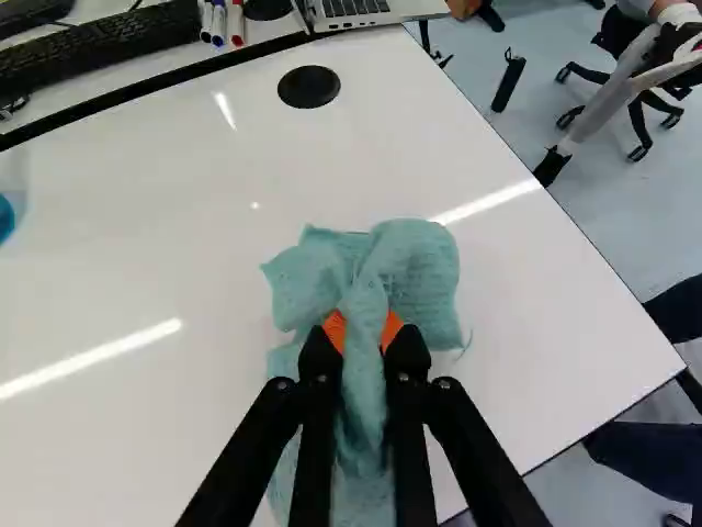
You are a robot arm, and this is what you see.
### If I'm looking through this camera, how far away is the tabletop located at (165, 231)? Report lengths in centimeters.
Approx. 29.3 centimeters.

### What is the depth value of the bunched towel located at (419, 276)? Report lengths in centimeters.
Approx. 15.1 centimeters.

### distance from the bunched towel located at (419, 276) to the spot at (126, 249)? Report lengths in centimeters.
Approx. 32.0 centimeters.

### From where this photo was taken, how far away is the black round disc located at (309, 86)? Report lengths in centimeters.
Approx. 37.4 centimeters.

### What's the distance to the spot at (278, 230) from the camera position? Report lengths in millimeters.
Approx. 291 millimeters.

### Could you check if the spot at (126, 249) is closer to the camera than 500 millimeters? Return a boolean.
True

